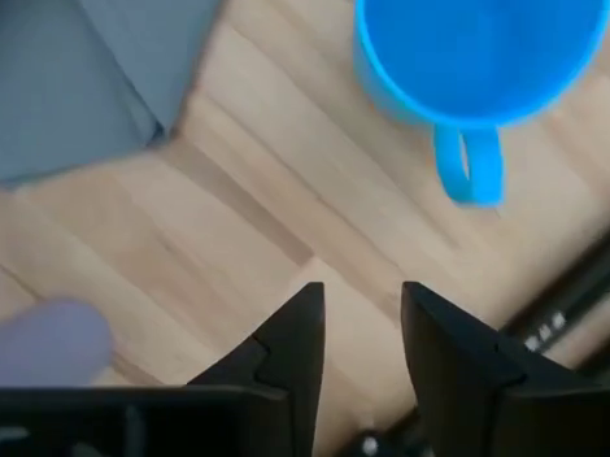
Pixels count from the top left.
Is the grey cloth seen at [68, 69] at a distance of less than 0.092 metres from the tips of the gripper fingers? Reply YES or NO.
NO
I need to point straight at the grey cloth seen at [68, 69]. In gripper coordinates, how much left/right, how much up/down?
left: 0.152 metres, up: 0.055 metres
